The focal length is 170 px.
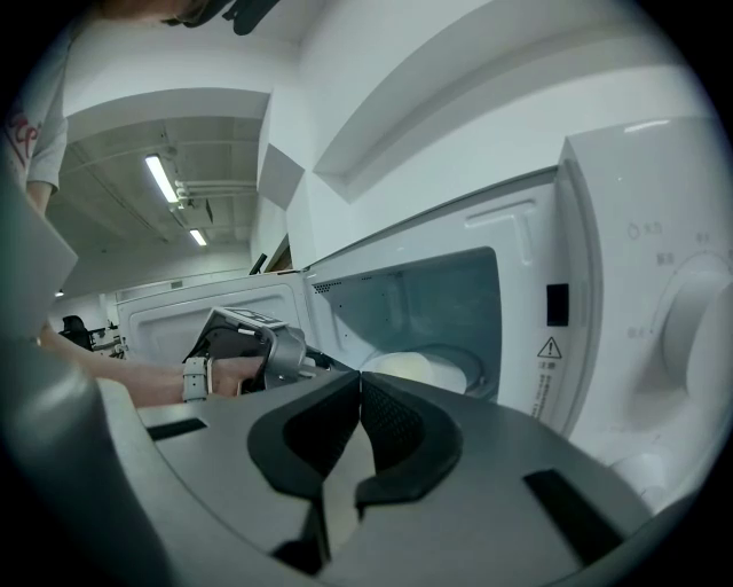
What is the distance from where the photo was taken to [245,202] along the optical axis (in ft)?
10.09

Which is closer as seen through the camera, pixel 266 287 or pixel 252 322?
pixel 252 322

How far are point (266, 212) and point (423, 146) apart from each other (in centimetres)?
212.3

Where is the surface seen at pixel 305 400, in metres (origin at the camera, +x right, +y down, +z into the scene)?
(-0.026, 0.049, 0.065)

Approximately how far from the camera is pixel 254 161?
2110 millimetres

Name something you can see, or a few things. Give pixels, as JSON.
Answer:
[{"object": "round dial", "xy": [701, 311]}, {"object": "little warning triangle", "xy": [551, 346]}]

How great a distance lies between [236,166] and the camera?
6.858ft

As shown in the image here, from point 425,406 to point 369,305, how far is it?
1.147 feet

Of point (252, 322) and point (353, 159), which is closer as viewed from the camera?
point (252, 322)

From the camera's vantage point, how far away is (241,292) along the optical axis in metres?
0.25

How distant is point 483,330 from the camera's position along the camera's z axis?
0.31m

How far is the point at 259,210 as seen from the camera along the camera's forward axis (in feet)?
8.02

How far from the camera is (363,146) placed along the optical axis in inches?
21.80

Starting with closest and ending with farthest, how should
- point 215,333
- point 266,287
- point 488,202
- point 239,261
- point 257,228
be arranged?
point 488,202, point 215,333, point 266,287, point 257,228, point 239,261

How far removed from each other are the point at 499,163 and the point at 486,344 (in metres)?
0.40

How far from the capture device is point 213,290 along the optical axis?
0.734ft

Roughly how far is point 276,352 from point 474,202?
174mm

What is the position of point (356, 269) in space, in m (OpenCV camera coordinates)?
(-0.008, -0.021, 0.191)
